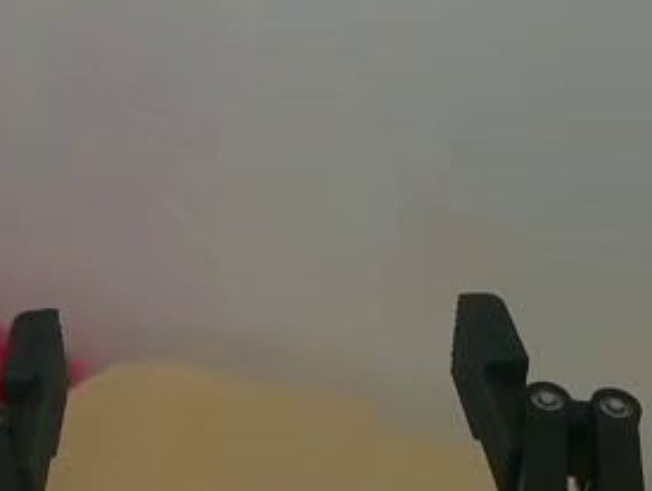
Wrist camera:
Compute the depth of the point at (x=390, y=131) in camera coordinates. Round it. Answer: roughly 38 centimetres
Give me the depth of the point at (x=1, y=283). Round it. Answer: roughly 46 centimetres
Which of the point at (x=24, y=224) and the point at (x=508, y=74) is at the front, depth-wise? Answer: the point at (x=508, y=74)
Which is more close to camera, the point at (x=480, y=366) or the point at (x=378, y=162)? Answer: the point at (x=480, y=366)
